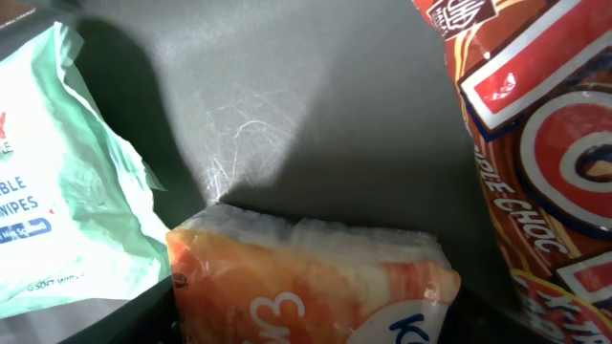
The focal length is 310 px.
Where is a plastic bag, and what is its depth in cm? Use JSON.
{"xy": [316, 281], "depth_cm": 6.5}
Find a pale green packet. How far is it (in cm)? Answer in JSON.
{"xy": [83, 229], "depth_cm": 8.7}
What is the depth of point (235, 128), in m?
0.09
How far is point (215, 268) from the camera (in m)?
0.07
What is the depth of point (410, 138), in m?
0.08
